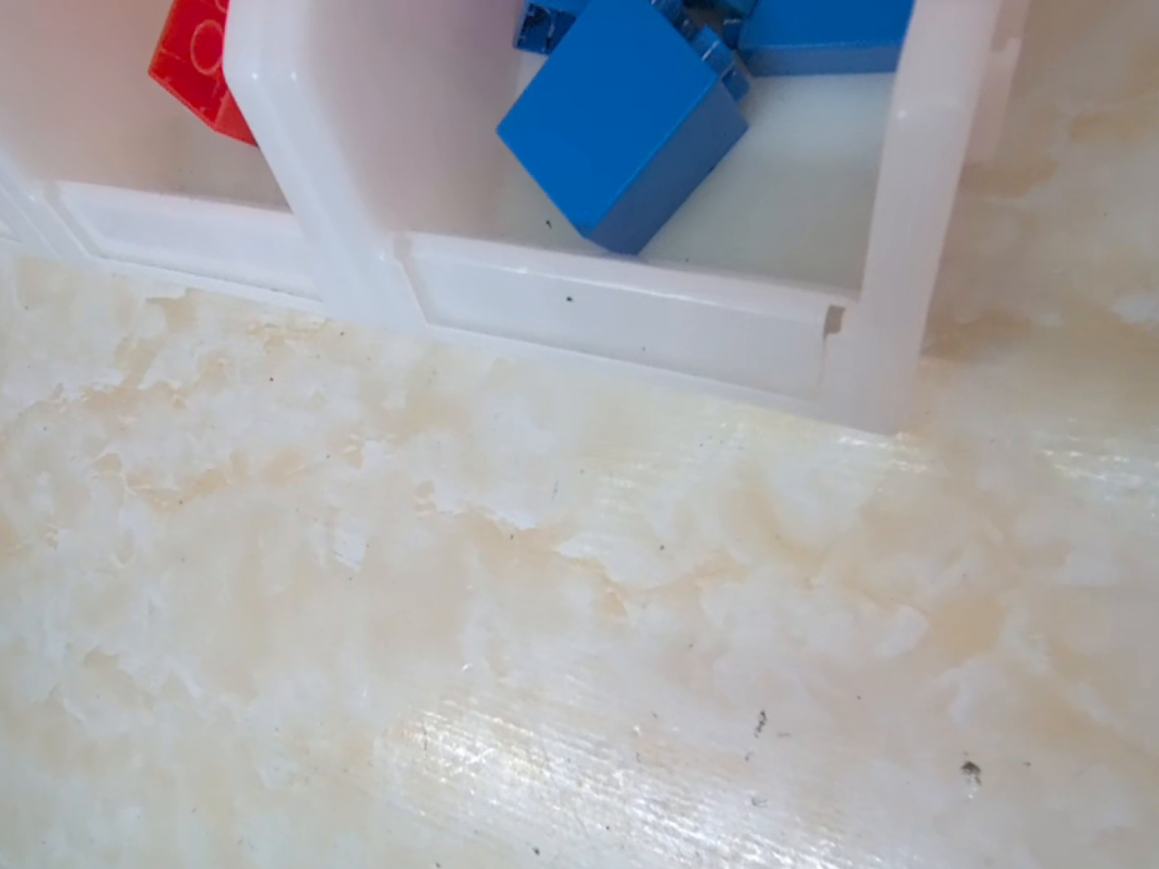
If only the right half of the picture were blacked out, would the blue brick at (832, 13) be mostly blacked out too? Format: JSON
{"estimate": "yes"}
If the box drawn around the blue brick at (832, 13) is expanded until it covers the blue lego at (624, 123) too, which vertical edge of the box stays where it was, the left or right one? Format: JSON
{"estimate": "right"}
